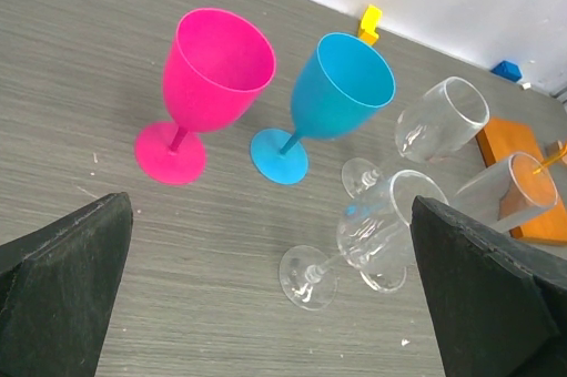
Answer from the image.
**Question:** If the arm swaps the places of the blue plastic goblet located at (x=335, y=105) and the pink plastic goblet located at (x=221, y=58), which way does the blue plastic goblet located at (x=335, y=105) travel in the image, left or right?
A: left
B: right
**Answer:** A

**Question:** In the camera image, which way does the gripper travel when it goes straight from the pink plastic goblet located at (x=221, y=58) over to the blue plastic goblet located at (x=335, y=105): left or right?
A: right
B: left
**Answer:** A

